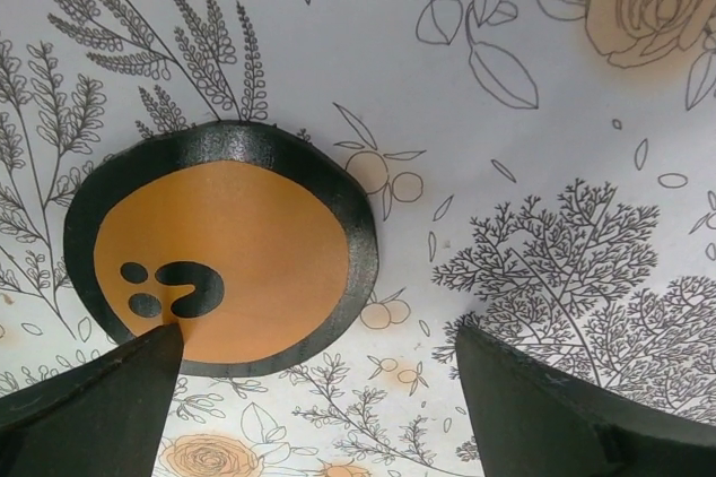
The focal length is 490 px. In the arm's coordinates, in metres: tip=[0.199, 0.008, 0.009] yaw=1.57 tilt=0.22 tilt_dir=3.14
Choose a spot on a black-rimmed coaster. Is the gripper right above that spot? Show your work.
Black-rimmed coaster: at (220, 263)
Spot straight below the gripper: (317, 335)
Gap right in the picture ≈ -0.026 m
Gap up in the picture ≈ 0.027 m
Picture right, in the arm's axes = (cos(yaw), sin(yaw)) = (cos(1.57), sin(1.57)) = (0.001, 1.000)
Picture up, in the arm's axes = (-sin(yaw), cos(yaw)) = (-1.000, 0.001)
Move = gap right × picture right + gap up × picture up = -0.026 × (0.001, 1.000) + 0.027 × (-1.000, 0.001) = (-0.027, -0.026) m
Goal = tip + move = (0.199, 0.008) + (-0.027, -0.026) = (0.172, -0.018) m
Distance to move = √((-0.027)² + (-0.026)²) = 0.037 m
Lined up (within 0.02 m)? 0.037 ≥ 0.02, so no
